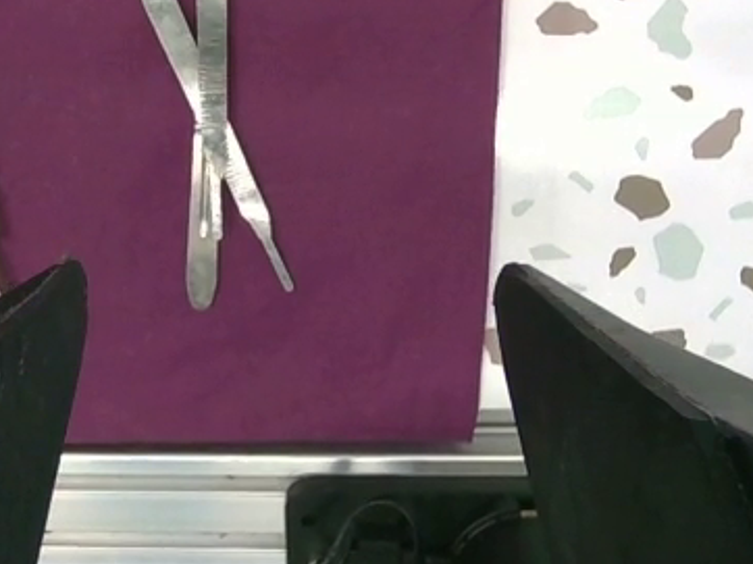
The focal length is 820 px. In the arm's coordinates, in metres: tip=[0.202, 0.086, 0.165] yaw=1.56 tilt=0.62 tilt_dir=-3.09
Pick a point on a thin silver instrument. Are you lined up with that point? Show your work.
Thin silver instrument: at (163, 7)
Where the gripper would land if it went straight down: (315, 129)
Offset right in the image ≈ -0.052 m
Offset up in the image ≈ 0.043 m
Image right, in the arm's axes = (cos(yaw), sin(yaw)) = (cos(1.56), sin(1.56)) = (0.011, 1.000)
Image up, in the arm's axes = (-sin(yaw), cos(yaw)) = (-1.000, 0.011)
Move = offset right * image right + offset up * image up = -0.052 * (0.011, 1.000) + 0.043 * (-1.000, 0.011) = (-0.044, -0.052) m
Target = tip + move = (0.202, 0.086) + (-0.044, -0.052) = (0.158, 0.034) m
Length of the move = sqrt((-0.044)^2 + (-0.052)^2) = 0.068 m
Lined up (within 0.02 m)? 0.068 >= 0.02, so no
